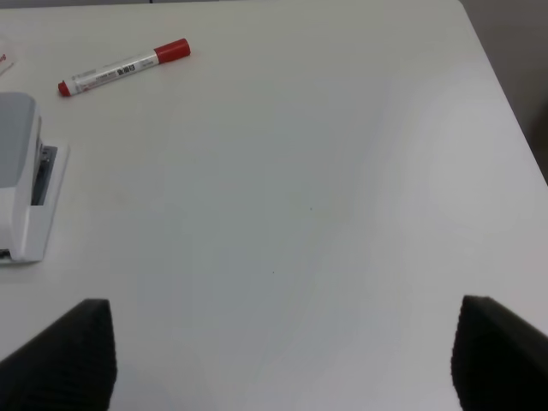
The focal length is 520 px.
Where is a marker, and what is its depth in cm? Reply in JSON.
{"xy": [124, 65], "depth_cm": 55.8}
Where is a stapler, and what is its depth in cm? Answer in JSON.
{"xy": [21, 175], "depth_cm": 41.3}
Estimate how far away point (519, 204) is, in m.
0.473
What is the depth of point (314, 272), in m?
0.427
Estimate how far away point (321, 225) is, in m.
0.456
